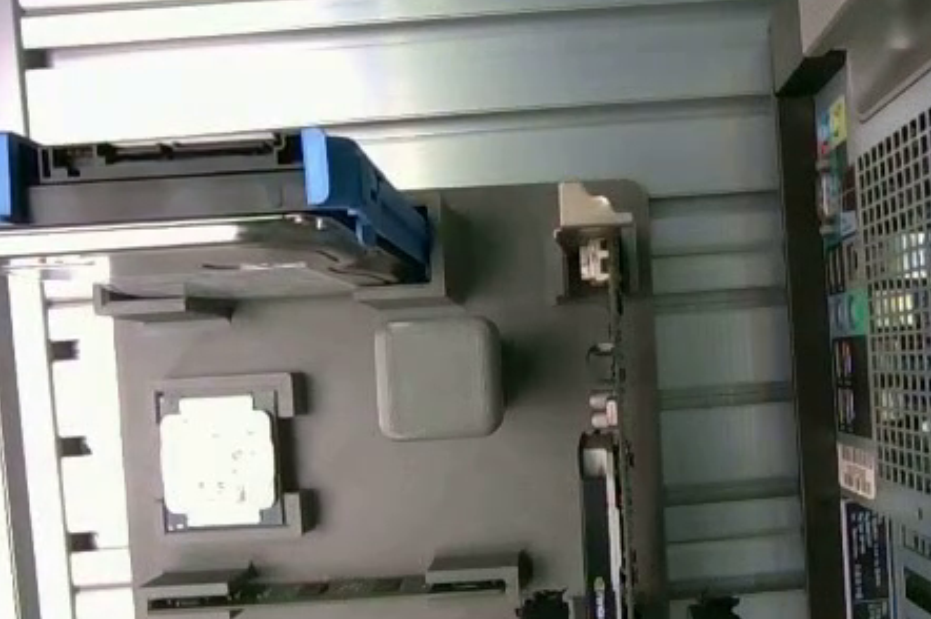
Prompt: Check this for me: is the pillar narrower than 10 millimeters?
[A] Yes
[B] No
Response: B

Prompt: The spot occupied by the pillar at pixel <441, 380> is where the gpu at pixel <607, 542> needs to end up; what move in the camera's left/right, up/down and forward/back directions gets it there?
[A] left by 42 millimeters, then up by 51 millimeters, then back by 65 millimeters
[B] right by 42 millimeters, then up by 51 millimeters, then back by 65 millimeters
[C] right by 42 millimeters, then down by 51 millimeters, then back by 65 millimeters
[D] left by 42 millimeters, then down by 51 millimeters, then back by 65 millimeters
Response: A

